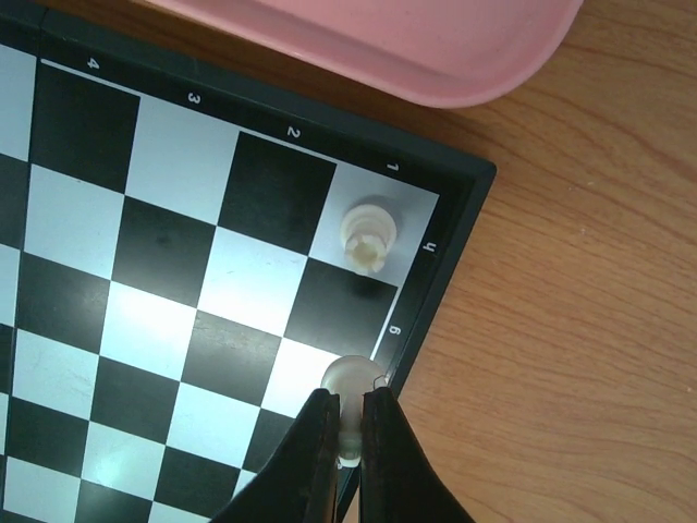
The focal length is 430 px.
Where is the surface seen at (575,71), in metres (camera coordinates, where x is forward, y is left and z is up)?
(0.133, -0.072, 0.060)

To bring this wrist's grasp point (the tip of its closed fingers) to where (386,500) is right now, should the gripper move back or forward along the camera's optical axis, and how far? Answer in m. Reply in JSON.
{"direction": "back", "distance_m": 0.043}

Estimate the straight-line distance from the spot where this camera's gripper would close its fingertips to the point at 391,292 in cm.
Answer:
5.5

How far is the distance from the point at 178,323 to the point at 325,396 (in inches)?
3.52

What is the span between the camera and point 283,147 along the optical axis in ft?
0.429

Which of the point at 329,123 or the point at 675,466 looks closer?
the point at 329,123

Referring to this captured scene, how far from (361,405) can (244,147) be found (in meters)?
0.085

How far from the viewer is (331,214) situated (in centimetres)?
13.6

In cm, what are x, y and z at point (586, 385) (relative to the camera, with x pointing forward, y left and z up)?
(16.8, -9.4, -4.9)

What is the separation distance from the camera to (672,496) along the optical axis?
7.18 inches

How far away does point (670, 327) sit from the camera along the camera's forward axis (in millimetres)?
158

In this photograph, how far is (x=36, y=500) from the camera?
0.184 meters

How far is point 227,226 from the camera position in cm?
14.0

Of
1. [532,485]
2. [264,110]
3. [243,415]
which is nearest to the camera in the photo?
[264,110]

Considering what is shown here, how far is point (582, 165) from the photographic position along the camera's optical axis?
0.466ft

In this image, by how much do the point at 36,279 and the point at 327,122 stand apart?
11.7 cm

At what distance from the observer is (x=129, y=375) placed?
160 millimetres

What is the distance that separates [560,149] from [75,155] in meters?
0.158

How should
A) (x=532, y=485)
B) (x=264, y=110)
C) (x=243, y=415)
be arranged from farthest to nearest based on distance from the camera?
(x=532, y=485), (x=243, y=415), (x=264, y=110)

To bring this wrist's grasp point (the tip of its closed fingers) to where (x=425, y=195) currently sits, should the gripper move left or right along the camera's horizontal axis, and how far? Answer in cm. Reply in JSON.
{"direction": "right", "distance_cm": 2.3}

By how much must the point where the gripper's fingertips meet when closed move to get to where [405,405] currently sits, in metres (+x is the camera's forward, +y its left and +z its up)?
(0.081, -0.022, -0.026)

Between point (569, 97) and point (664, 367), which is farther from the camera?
point (664, 367)

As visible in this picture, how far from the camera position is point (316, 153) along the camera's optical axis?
131 millimetres

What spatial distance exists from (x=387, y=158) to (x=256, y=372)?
8.9 cm

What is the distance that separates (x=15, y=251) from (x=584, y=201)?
198 millimetres

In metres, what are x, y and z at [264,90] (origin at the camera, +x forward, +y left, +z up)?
(0.126, 0.025, 0.050)

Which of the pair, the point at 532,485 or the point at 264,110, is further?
the point at 532,485
